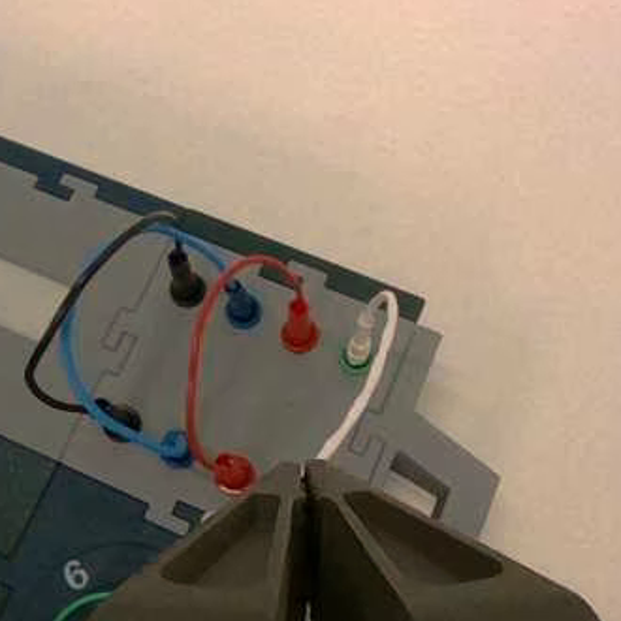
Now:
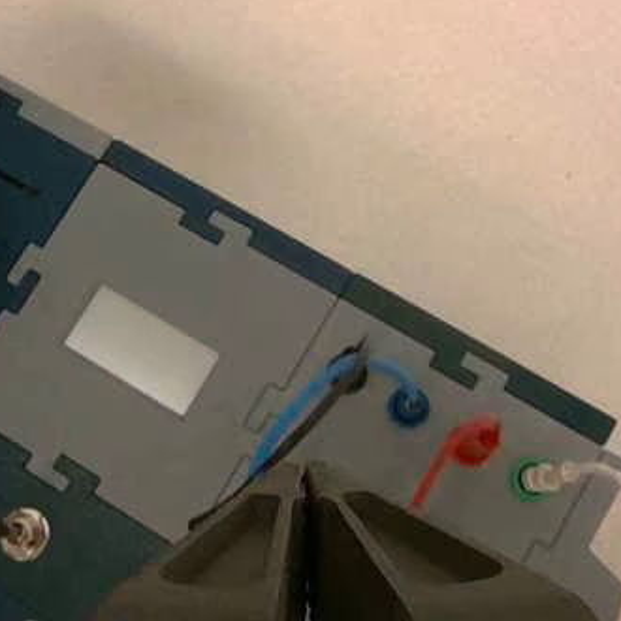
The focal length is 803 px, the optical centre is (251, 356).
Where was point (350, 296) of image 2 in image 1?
[185, 227]
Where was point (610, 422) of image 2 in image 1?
[420, 302]
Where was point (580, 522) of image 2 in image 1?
[404, 389]
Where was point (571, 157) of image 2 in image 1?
[393, 126]
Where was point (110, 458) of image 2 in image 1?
out of view
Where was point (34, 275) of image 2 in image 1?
out of view
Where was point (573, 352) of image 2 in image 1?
[416, 287]
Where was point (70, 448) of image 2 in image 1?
out of view
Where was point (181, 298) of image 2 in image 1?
[40, 248]
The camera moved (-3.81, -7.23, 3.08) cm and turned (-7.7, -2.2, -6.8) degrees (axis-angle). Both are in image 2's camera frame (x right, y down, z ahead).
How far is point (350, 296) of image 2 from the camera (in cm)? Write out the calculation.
Same point in image 1: (185, 227)
Lens distortion: small
Corrected for the turn = (185, 227) rotated by (7.7, 2.2, 6.8) degrees = (237, 108)
Shift in y = 108 - 296 = -188 px
Pixels from centre = 108 - 356 = -248 px
Depth = (focal length * move down - pixels from centre * move ahead) / shift = (803 * (-7.23) - (-248) * 3.08) / (-188) = (-5805.69 - (-763.84)) / (-188) = -5041.85 / (-188) = 26.8 cm
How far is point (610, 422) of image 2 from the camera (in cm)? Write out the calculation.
Same point in image 1: (420, 302)
Lens distortion: small
Corrected for the turn = (420, 302) rotated by (7.7, 2.2, 6.8) degrees = (467, 214)
Shift in y = 214 - 422 = -208 px
Pixels from centre = 214 - 356 = -142 px
Depth = (focal length * move down - pixels from centre * move ahead) / shift = (803 * (-7.23) - (-142) * 3.08) / (-208) = (-5805.69 - (-437.36)) / (-208) = -5368.33 / (-208) = 25.8 cm
